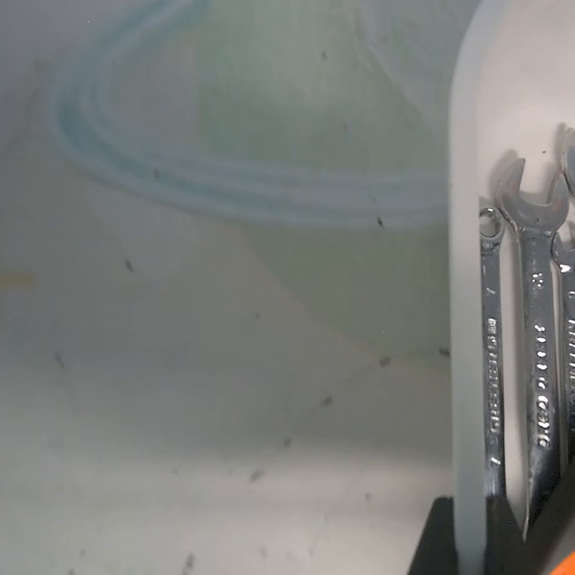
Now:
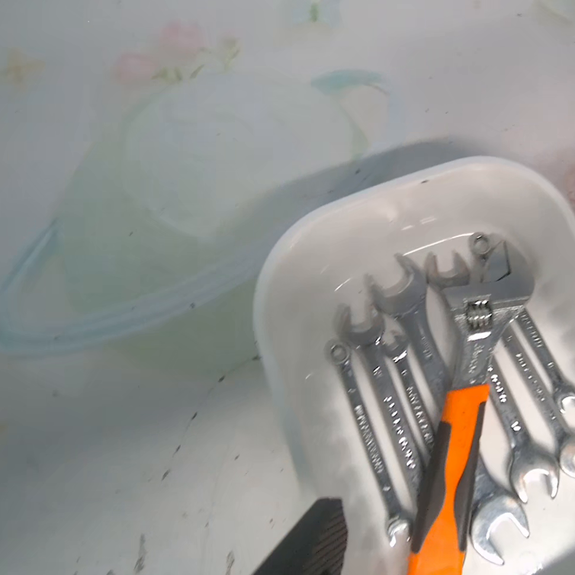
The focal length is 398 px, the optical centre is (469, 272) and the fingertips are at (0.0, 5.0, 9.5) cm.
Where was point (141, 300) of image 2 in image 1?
[305, 174]
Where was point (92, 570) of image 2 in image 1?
out of view
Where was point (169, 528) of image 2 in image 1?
[235, 563]
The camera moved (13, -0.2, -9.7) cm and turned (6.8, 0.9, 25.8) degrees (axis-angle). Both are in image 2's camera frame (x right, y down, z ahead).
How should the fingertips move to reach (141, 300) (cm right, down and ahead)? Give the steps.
In image 1: (305, 174)
Lens distortion: small
Without the rotation = (305, 174) rotated by (-6.8, -0.9, -25.8) degrees = (284, 302)
Disparity in x = 284 - 141 = 143 px
Pixels from centre = 284 - 469 = -185 px
Depth = (focal length × move right - pixels from centre × move ahead) / disparity = (398 × 13 - (-185) × (-9.7)) / 143 = (5174 - 1794.5) / 143 = 3379.5 / 143 = 23.6 cm
Right of the camera ≈ -19.4 cm
Down from the camera ≈ 1.5 cm
From the fingertips = (right, down, depth) - fingertips = (-19.4, 1.5, 23.6) - (0.0, 5.0, 9.5) = (-19.4, -3.5, 14.1) cm
If I closed now, would that point be between the fingertips? no
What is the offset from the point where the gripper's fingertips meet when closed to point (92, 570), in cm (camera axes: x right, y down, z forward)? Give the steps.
In image 1: out of view, so can't triangulate
Depth ≈ 20.2 cm
Right of the camera ≈ -19.2 cm
Down from the camera ≈ 14.1 cm
From the fingertips = (right, down, depth) - fingertips = (-19.2, 14.1, 20.2) - (0.0, 5.0, 9.5) = (-19.2, 9.1, 10.7) cm
If I closed now, would that point be between the fingertips? no
